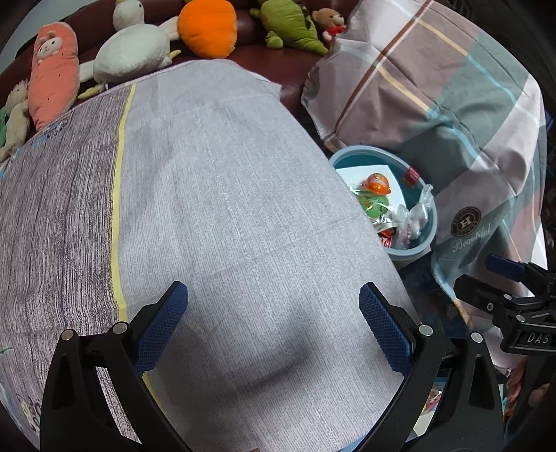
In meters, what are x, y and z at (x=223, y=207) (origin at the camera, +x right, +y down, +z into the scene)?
(-0.047, -0.019, 0.203)

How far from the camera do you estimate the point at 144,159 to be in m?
0.23

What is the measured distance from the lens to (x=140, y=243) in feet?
0.57

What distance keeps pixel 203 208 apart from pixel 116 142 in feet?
0.66

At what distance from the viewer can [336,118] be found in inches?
15.17

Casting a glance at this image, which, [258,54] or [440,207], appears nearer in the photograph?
[440,207]

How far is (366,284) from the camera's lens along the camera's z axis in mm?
103

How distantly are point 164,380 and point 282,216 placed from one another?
0.18m

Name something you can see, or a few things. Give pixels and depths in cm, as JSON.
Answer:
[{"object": "grey cloth", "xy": [215, 195], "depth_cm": 20.9}, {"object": "blue bin", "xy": [426, 240], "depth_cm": 28.4}]

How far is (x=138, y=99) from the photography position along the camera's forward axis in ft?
0.97

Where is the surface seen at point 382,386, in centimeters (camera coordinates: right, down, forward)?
(10.0, 14.6, 13.3)

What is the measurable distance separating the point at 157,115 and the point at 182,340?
314 millimetres

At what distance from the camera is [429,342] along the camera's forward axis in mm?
53

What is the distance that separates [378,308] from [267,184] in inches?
6.66

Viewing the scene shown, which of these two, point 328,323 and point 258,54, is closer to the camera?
point 328,323

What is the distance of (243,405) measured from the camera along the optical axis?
121 mm

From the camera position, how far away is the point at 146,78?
0.34 m
